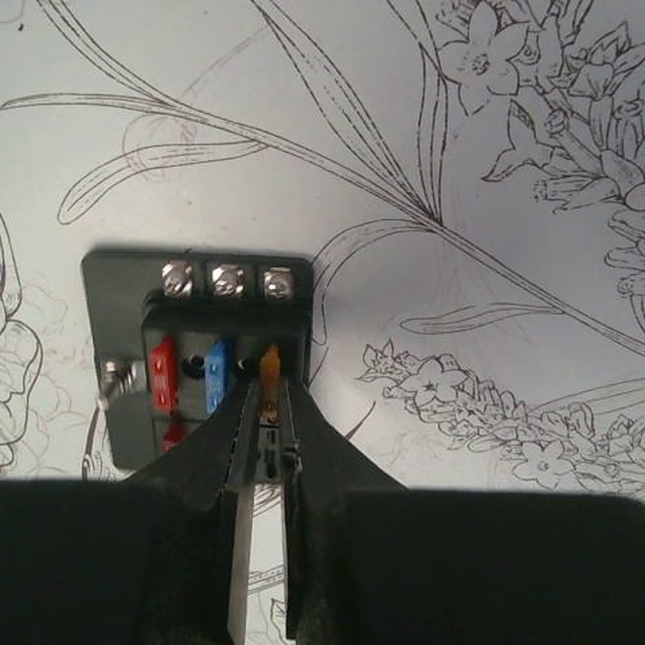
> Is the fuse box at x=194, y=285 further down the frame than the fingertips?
no
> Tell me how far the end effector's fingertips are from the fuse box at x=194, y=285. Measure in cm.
approx. 3.7 cm
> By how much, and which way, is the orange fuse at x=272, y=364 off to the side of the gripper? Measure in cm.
right 0.5 cm
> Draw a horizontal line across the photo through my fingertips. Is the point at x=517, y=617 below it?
yes
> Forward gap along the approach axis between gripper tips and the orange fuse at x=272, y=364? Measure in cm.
approx. 0.6 cm
